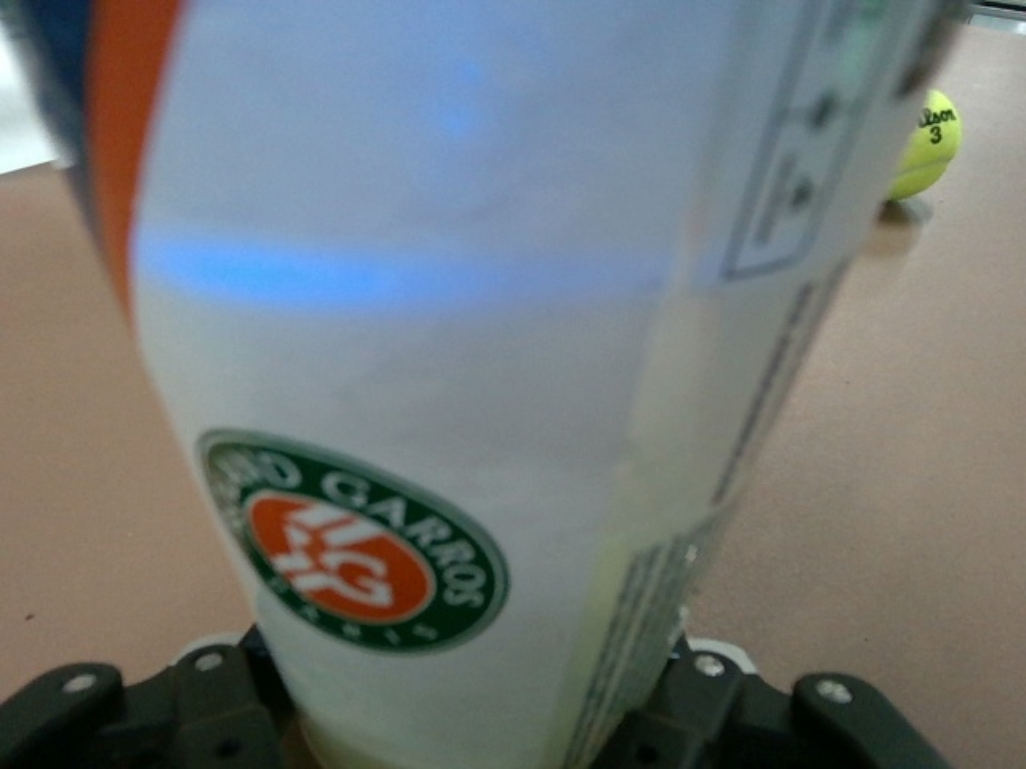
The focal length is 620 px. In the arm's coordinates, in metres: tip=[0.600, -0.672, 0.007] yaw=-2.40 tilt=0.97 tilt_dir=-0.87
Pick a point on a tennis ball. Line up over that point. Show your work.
Tennis ball: pixel (932, 148)
Spot straight below the gripper: (478, 638)
Offset right in the image ≈ 0.251 m
Offset up in the image ≈ 0.279 m
Image right, in the arm's axes = (cos(yaw), sin(yaw)) = (cos(-2.40), sin(-2.40)) = (-0.737, -0.675)
Image up, in the arm's axes = (-sin(yaw), cos(yaw)) = (0.675, -0.737)
Move = offset right * image right + offset up * image up = 0.251 * (-0.737, -0.675) + 0.279 * (0.675, -0.737) = (0.003, -0.375) m
Goal = tip + move = (0.600, -0.672) + (0.003, -0.375) = (0.603, -1.047) m
Distance to move = sqrt(0.003^2 + (-0.375)^2) = 0.375 m
Lined up already (within 0.02 m)? 0.375 >= 0.02, so no
